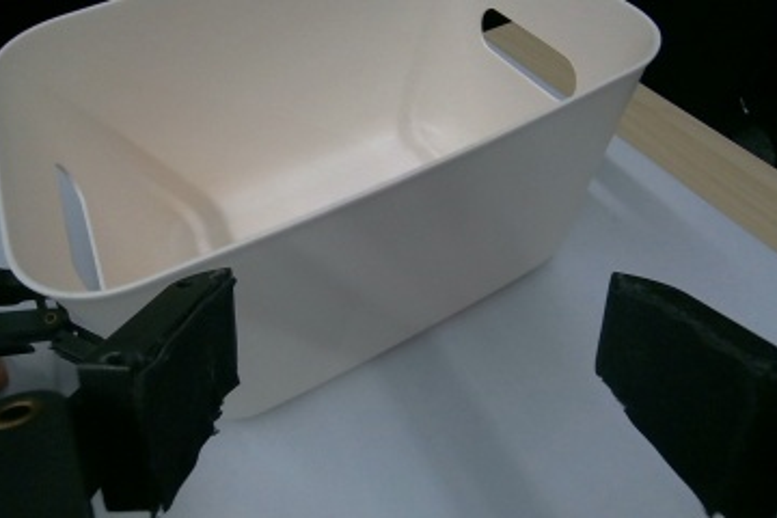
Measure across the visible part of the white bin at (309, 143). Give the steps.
Actual size ≈ 24.8 cm
Edge pixels: (1, 209), (577, 209)
Size in pixels = 577 - 1 = 576 px
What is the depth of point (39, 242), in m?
0.16
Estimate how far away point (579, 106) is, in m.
0.17
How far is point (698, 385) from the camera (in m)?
0.07
